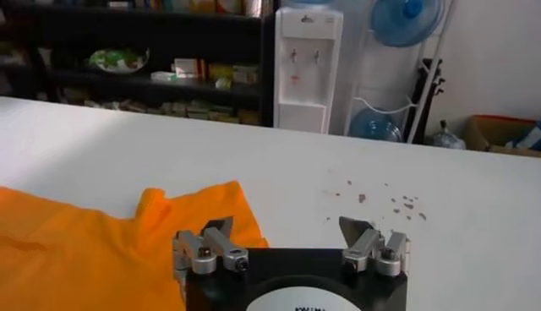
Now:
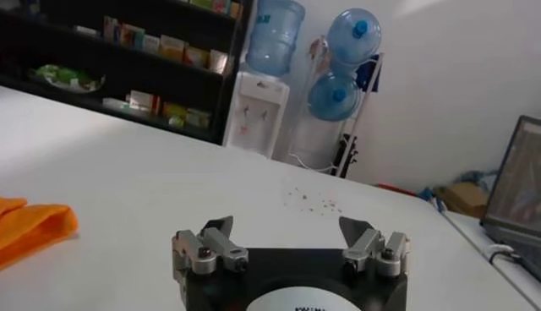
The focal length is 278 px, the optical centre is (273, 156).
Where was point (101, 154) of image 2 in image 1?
[77, 174]
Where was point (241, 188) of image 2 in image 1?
[261, 197]
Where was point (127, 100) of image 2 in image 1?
[173, 71]
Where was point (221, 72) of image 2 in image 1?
[258, 15]
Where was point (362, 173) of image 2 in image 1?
[453, 103]
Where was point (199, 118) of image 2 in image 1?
[247, 74]
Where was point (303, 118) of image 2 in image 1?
[367, 49]
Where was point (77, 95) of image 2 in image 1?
[128, 75]
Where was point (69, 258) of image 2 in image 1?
out of view
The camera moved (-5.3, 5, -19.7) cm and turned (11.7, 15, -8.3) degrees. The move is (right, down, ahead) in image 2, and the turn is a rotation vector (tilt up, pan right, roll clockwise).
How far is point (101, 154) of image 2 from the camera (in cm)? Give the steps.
Match in image 1: (77, 174)
Lens distortion: small
With the camera's turn undone = (77, 174) rotated by (-11.7, -15, 8.3) degrees = (-75, 202)
Disparity in x = -75 - 101 = -176 px
Pixels from centre = -75 - 273 = -348 px
Depth = (focal length * move right - pixels from centre * move ahead) / disparity = (278 * (-5.3) - (-348) * (-19.7)) / (-176) = (-1473.4 - 6855.6) / (-176) = -8329 / (-176) = 47.3 cm
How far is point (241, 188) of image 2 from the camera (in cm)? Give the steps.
Match in image 1: (261, 197)
Lens distortion: small
With the camera's turn undone = (261, 197) rotated by (-11.7, -15, 8.3) degrees = (172, 254)
Disparity in x = 172 - 241 = -69 px
Pixels from centre = 172 - 273 = -101 px
Depth = (focal length * move right - pixels from centre * move ahead) / disparity = (278 * (-5.3) - (-101) * (-19.7)) / (-69) = (-1473.4 - 1989.7) / (-69) = -3463.1 / (-69) = 50.2 cm
